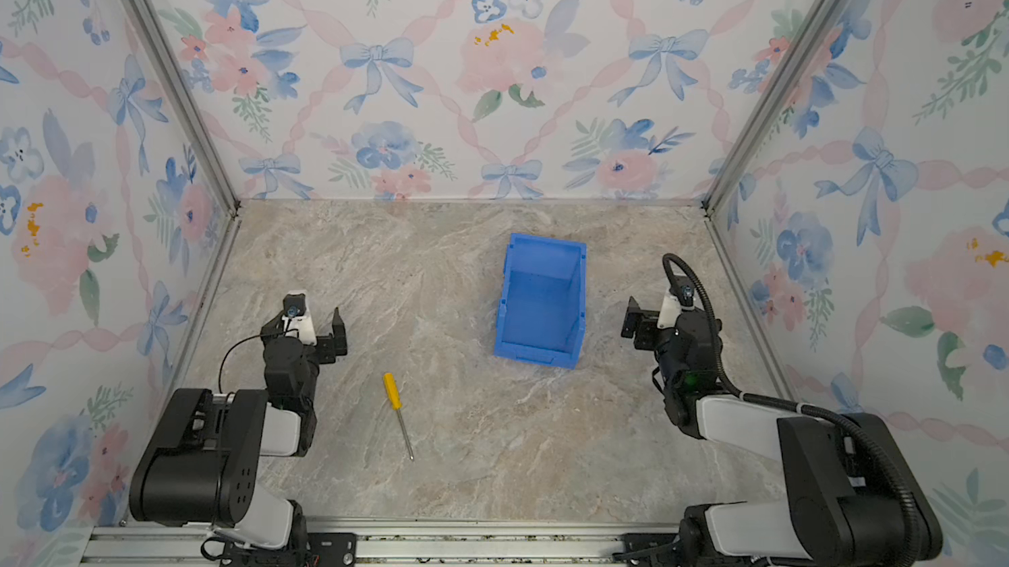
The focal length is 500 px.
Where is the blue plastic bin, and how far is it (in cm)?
(544, 289), 106.4 cm
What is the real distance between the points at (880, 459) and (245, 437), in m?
0.56
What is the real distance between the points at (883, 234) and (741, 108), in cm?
39.1
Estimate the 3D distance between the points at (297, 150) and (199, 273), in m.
0.36
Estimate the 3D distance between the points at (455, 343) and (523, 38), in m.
0.60
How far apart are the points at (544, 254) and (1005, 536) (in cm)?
78.4
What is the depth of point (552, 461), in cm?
85.1
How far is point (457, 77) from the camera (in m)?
1.01
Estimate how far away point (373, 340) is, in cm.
99.5
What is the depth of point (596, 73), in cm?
100.7
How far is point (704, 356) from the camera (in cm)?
69.3
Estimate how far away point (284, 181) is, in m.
1.22
